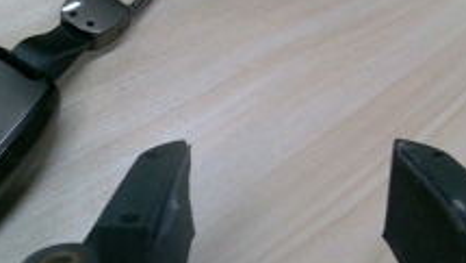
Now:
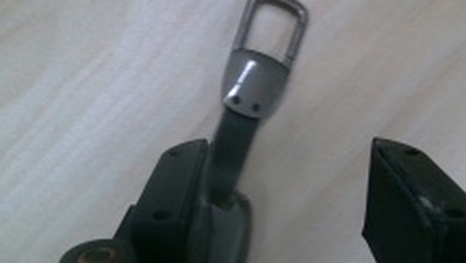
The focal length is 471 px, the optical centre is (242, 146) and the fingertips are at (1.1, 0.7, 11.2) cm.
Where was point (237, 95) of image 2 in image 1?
[75, 10]
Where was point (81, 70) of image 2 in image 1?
out of view
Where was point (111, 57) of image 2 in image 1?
out of view
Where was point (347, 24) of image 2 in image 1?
[191, 8]
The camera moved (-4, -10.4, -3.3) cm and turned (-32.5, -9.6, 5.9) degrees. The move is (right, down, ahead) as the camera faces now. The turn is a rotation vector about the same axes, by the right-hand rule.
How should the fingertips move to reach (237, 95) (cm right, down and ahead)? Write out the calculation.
Same point in image 1: (75, 10)
Lens distortion: small
Without the rotation = (75, 10) rotated by (32.5, 9.6, -5.9) degrees = (78, -339)
Parallax in y = -339 − 95 = -434 px
Pixels from centre = -339 − 146 = -485 px
Depth = (focal length × move down − pixels from centre × move ahead) ÷ parallax = (471 × (-10.4) − (-485) × (-3.3)) ÷ (-434) = (-4898.4 − 1600.5) ÷ (-434) = -6498.9 ÷ (-434) = 15.0 cm
Right of the camera = (x − centre x) × depth ÷ focal length = (237 − 242) × 15.0 ÷ 471 = -0.2 cm
Down from the camera = (y − centre y) × depth ÷ focal length = (95 − 146) × 15.0 ÷ 471 = -1.6 cm
Offset = (right, down, depth) − fingertips = (-0.2, -1.6, 15.0) − (1.1, 0.7, 11.2) = (-1.3, -2.3, 3.8) cm
Would closing now pinch that exact spot? no
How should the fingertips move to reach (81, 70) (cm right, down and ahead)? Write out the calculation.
Same point in image 1: out of view, so can't triangulate
Estimated depth ≈ 15.5 cm
Right of the camera = (x − centre x) × depth ÷ focal length = (81 − 242) × 15.5 ÷ 471 = -5.3 cm
Down from the camera = (y − centre y) × depth ÷ focal length = (70 − 146) × 15.5 ÷ 471 = -2.5 cm
Offset = (right, down, depth) − fingertips = (-5.3, -2.5, 15.5) − (1.1, 0.7, 11.2) = (-6.4, -3.2, 4.3) cm
Would closing now pinch that exact spot? no
